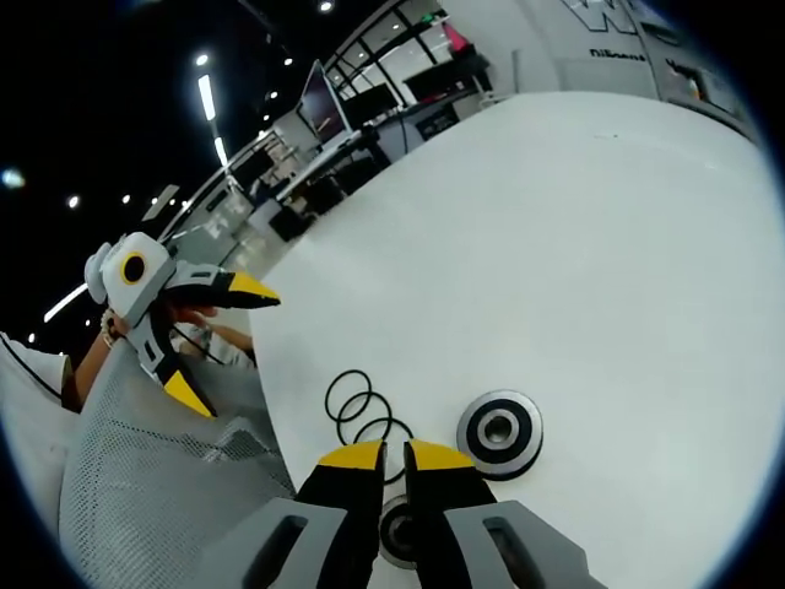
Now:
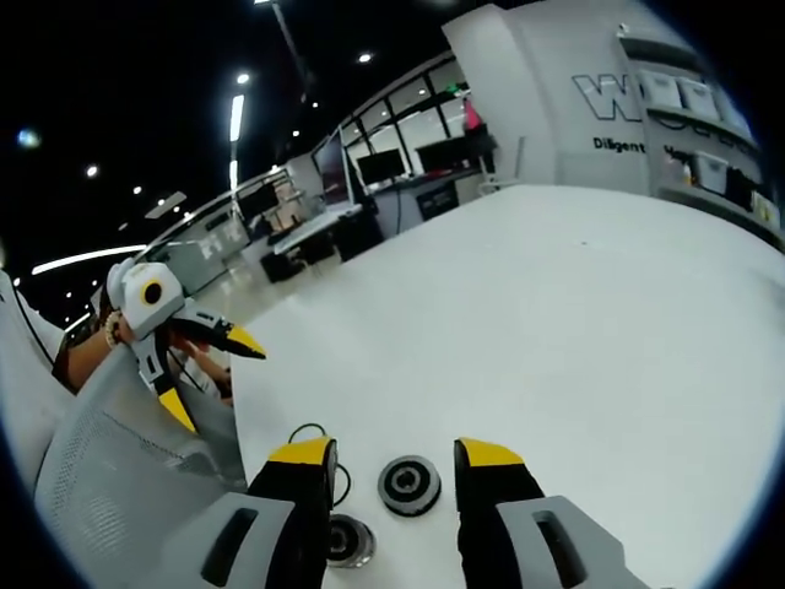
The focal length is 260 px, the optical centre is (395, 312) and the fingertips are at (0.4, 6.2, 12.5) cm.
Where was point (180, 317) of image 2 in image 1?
[173, 285]
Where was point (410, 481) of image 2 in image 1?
[504, 430]
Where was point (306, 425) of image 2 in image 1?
[345, 372]
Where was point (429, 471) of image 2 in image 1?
[530, 411]
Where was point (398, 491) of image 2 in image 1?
[487, 447]
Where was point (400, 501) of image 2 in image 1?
[490, 462]
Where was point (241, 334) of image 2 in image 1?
[245, 282]
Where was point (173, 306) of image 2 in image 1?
[162, 275]
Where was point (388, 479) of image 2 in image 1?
[471, 429]
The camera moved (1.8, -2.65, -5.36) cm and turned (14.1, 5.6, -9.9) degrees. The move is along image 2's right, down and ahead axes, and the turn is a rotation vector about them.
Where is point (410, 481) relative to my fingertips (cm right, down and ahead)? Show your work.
Match in image 1: (504, 430)
Lens distortion: too large to triangulate
Depth by eye ≈ 14.2 cm
Right of the camera ≈ 0.9 cm
Down from the camera ≈ 10.9 cm
Offset = (right, down, depth) − fingertips = (0.9, 10.9, 14.2) − (0.4, 6.2, 12.5) = (0.5, 4.7, 1.7) cm
Would closing now pinch that exact spot? no
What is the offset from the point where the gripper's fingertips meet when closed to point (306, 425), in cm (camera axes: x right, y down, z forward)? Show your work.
Match in image 1: (345, 372)
Lens distortion: too large to triangulate
Depth by eye ≈ 23.3 cm
Right of the camera ≈ -9.0 cm
Down from the camera ≈ 11.3 cm
Offset = (right, down, depth) − fingertips = (-9.0, 11.3, 23.3) − (0.4, 6.2, 12.5) = (-9.4, 5.1, 10.8) cm
Would closing now pinch that exact spot? no
